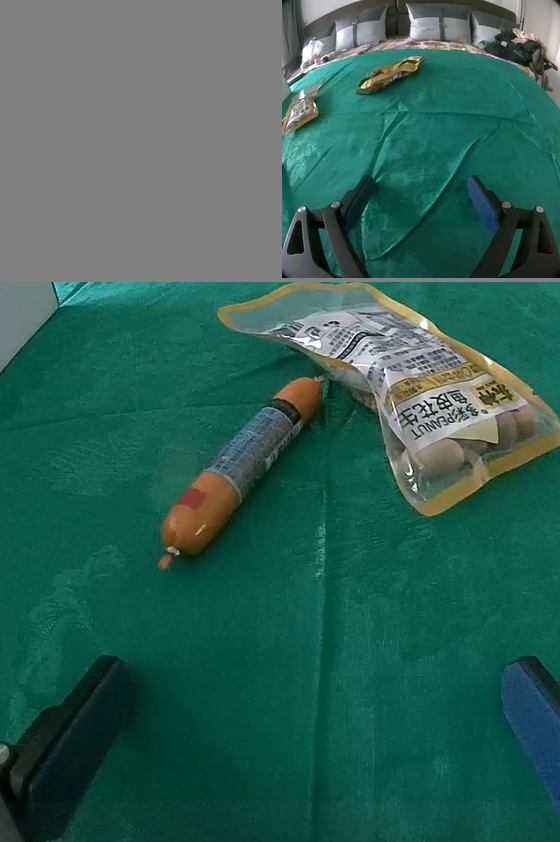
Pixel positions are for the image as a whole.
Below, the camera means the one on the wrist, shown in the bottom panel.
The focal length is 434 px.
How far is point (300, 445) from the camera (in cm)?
16.4
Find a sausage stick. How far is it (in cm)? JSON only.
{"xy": [238, 464], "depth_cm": 13.9}
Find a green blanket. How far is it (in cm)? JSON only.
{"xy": [379, 615], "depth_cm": 12.3}
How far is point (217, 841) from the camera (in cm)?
8.5
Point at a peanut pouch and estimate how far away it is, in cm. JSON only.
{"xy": [408, 390], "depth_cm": 14.9}
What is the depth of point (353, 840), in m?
0.09
